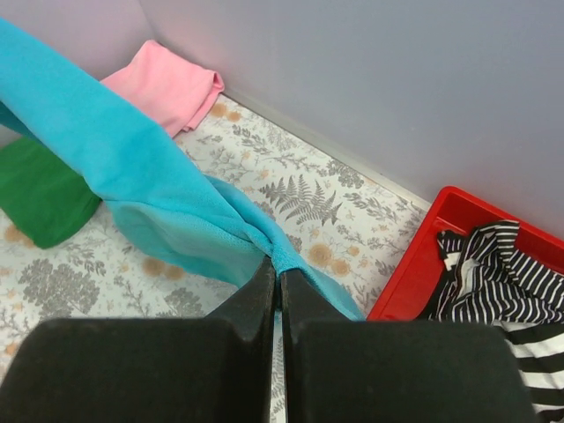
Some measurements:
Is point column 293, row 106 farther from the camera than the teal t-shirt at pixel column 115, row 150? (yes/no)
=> yes
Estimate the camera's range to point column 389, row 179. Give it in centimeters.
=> 65.4
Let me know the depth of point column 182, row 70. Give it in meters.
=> 0.770
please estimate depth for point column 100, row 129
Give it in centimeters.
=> 24.1
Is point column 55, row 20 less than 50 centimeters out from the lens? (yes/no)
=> no
